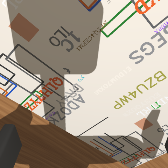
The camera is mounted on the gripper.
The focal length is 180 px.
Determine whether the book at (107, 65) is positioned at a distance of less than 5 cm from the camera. no
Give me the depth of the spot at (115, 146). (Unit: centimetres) 17.1
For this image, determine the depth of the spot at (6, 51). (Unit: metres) 0.112
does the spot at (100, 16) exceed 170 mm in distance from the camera no
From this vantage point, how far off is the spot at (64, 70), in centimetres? 12.0
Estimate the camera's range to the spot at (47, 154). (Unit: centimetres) 22.4
